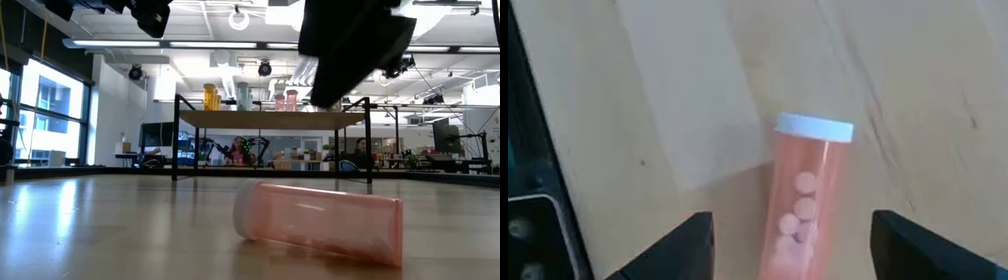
Would the gripper still be short of the pink bottle @ [800, 210] after advancing 9 centimeters in the direction it points?
[A] Yes
[B] No
=> B
